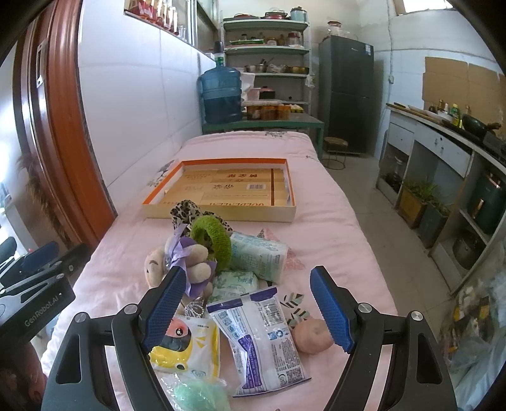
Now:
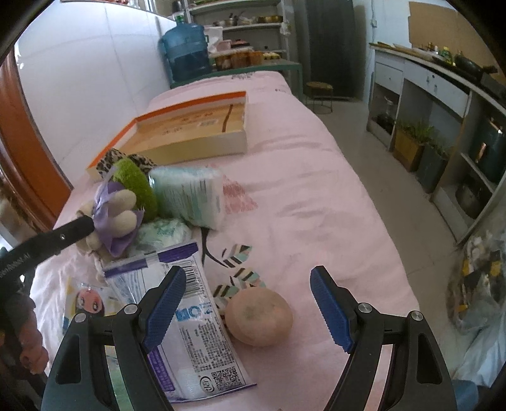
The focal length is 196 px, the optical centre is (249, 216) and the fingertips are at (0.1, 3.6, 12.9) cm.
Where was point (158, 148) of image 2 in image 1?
[220, 206]
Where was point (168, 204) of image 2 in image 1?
[243, 263]
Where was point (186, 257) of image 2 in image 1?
[270, 298]
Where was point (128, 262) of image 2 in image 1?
[227, 300]
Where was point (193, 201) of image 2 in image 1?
[266, 266]
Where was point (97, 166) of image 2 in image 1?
[171, 211]
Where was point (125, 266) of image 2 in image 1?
[225, 304]
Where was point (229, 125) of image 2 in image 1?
[276, 195]
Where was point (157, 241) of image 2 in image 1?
[238, 286]
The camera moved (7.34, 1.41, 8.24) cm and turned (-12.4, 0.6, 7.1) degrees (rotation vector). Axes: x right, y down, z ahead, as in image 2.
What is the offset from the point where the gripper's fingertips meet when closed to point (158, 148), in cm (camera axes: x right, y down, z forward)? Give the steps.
Match in image 1: (220, 206)
Lens distortion: too large to triangulate
Depth by eye ≈ 24.5 cm
Right of the camera ≈ -13.0 cm
Down from the camera ≈ -9.7 cm
From the fingertips = (right, down, depth) − fingertips = (-13.0, -9.7, 24.5) − (0.1, 3.6, 12.9) = (-13.1, -13.3, 11.6) cm
Would the fingertips close on that exact spot? no
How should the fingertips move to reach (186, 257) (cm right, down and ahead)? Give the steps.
Match in image 1: (270, 298)
Lens distortion: small
Corrected for the turn = (270, 298) rotated by (12.4, -0.6, -7.1) degrees = (274, 249)
Shift in x = 274 − 186 = 88 px
Pixels from centre = 274 − 249 = 25 px
Depth = (focal length × move right − pixels from centre × move ahead) ÷ shift = (196 × 7.34 − 25 × 8.24) ÷ 88 = (1438.64 − 206) ÷ 88 = 1232.64 ÷ 88 = 14.0 cm
Right of the camera ≈ -4.8 cm
Down from the camera ≈ 3.1 cm
From the fingertips = (right, down, depth) − fingertips = (-4.8, 3.1, 14.0) − (0.1, 3.6, 12.9) = (-4.9, -0.5, 1.1) cm
Would the fingertips close on that exact spot? maybe
